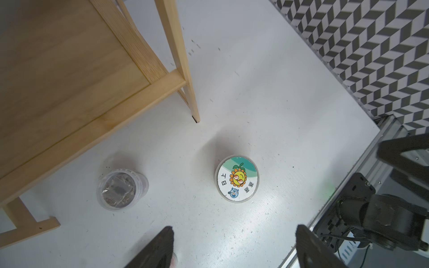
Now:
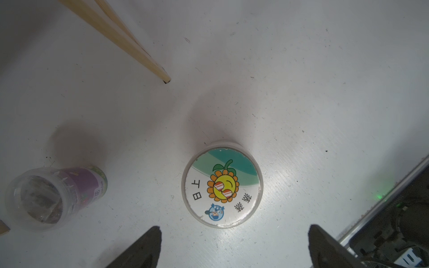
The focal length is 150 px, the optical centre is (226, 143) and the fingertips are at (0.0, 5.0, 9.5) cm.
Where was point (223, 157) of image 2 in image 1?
[238, 161]
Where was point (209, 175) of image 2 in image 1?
[230, 171]
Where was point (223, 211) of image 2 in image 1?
[238, 192]
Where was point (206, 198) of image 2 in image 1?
[228, 184]
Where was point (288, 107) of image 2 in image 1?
[269, 140]
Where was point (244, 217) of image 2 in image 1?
[249, 196]
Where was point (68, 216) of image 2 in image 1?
[136, 200]
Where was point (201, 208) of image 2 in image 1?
[226, 190]
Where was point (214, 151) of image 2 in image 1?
[233, 158]
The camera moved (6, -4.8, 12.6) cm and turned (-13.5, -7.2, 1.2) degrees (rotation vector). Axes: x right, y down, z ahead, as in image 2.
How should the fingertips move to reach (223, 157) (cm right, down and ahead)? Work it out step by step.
Same point in image 1: (238, 161)
Lens distortion: small
Without the rotation = (238, 161) rotated by (13.5, 7.2, -1.2) degrees = (257, 125)
Shift in x = 257 - 223 = 34 px
Pixels from centre = 257 - 226 = 31 px
Depth = (focal length · move right - pixels from centre · move ahead) / shift = (150 · 6 - 31 · 12.6) / 34 = (900 - 390.6) / 34 = 509.4 / 34 = 15.0 cm
Right of the camera = (x - centre x) · depth / focal length = (223 - 226) · 15.0 / 150 = -0.3 cm
Down from the camera = (y - centre y) · depth / focal length = (157 - 143) · 15.0 / 150 = 1.4 cm
Offset = (right, down, depth) - fingertips = (-0.3, 1.4, 15.0) - (0.0, 5.0, 9.5) = (-0.3, -3.6, 5.5) cm
Is that point where the fingertips would close? no
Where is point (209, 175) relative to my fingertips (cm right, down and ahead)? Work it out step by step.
Same point in image 1: (230, 171)
Lens distortion: small
Without the rotation = (230, 171) rotated by (13.5, 7.2, -1.2) degrees = (249, 135)
Shift in x = 249 - 209 = 40 px
Pixels from centre = 249 - 226 = 23 px
Depth = (focal length · move right - pixels from centre · move ahead) / shift = (150 · 6 - 23 · 12.6) / 40 = (900 - 289.8) / 40 = 610.2 / 40 = 15.3 cm
Right of the camera = (x - centre x) · depth / focal length = (209 - 226) · 15.3 / 150 = -1.7 cm
Down from the camera = (y - centre y) · depth / focal length = (175 - 143) · 15.3 / 150 = 3.3 cm
Offset = (right, down, depth) - fingertips = (-1.7, 3.3, 15.3) - (0.0, 5.0, 9.5) = (-1.7, -1.7, 5.8) cm
Is that point where the fingertips would close? no
